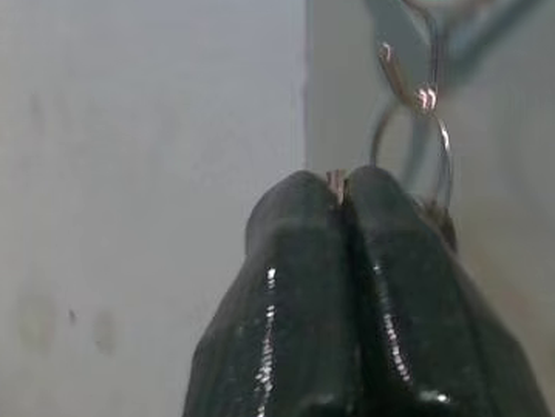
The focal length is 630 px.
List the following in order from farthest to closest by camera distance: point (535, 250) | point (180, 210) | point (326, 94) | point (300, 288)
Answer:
point (180, 210)
point (326, 94)
point (535, 250)
point (300, 288)

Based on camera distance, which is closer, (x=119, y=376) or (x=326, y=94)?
(x=326, y=94)

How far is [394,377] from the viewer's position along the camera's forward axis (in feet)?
0.202

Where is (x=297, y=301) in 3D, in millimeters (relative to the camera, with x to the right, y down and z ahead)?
(2, 10, 66)

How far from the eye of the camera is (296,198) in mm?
84

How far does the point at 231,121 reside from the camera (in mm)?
228

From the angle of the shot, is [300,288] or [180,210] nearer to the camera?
[300,288]

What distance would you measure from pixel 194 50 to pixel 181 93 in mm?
19

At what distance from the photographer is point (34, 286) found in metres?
0.413

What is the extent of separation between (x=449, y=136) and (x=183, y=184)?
5.25 inches

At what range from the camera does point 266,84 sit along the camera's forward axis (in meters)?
0.210

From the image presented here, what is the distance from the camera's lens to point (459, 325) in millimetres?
64

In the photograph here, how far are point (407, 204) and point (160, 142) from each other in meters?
0.201

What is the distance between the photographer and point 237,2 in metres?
0.217

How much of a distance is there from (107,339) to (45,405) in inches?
4.78

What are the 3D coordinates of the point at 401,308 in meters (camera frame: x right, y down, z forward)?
(0.013, 0.010, 0.065)

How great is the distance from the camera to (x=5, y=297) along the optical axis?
0.462 metres
